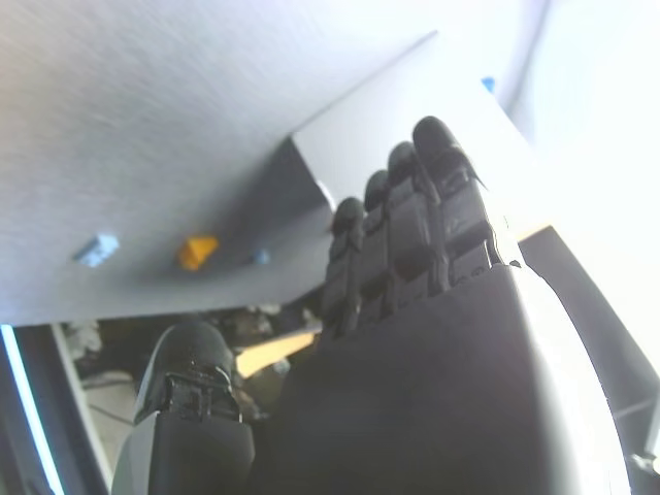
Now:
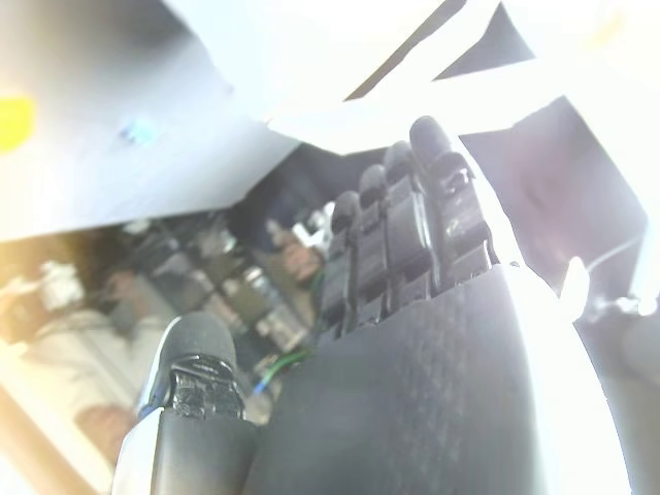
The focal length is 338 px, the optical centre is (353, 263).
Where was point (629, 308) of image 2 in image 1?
[646, 468]
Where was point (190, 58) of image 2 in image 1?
[313, 217]
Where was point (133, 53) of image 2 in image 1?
[284, 216]
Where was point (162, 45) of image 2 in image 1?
[301, 212]
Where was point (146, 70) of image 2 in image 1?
[285, 223]
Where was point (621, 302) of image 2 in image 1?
[639, 461]
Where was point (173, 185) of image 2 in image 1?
[261, 286]
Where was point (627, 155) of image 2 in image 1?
[640, 327]
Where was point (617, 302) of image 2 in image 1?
[635, 460]
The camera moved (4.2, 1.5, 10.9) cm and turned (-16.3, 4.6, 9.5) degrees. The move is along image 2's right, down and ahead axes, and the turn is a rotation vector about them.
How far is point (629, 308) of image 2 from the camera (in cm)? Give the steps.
In image 1: (646, 468)
Lens distortion: too large to triangulate
Depth ≈ 42.9 cm
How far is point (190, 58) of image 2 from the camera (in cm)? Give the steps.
In image 1: (313, 217)
Lens distortion: small
Corrected for the turn = (313, 217) rotated by (16.3, -4.6, -9.5) degrees = (264, 122)
Shift in x = 264 - 190 = 74 px
Pixels from centre = 264 - 353 = -89 px
Depth = (focal length · move right - pixels from centre · move ahead) / shift = (338 · 4.2 - (-89) · 10.9) / 74 = (1419.6 - (-970.1)) / 74 = 2389.7 / 74 = 32.3 cm
